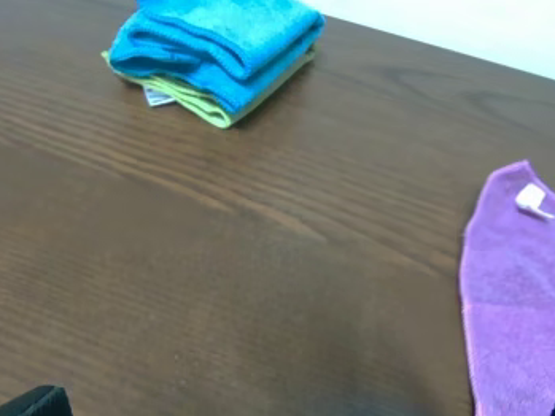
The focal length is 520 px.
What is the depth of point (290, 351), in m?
0.263
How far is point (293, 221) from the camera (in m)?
0.332
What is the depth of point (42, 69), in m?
0.404
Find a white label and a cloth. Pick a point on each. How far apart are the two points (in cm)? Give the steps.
White label: pixel (159, 97), depth ≈ 39.4 cm
Cloth: pixel (218, 32), depth ≈ 35.2 cm
Offset in the image plane ≈ 6.2 cm
Depth offset = 39.4 - 35.2 = 4.2 cm
Total distance = √(offset in the image plane² + depth offset²) = √(6.2² + 4.2²) = 7.5 cm
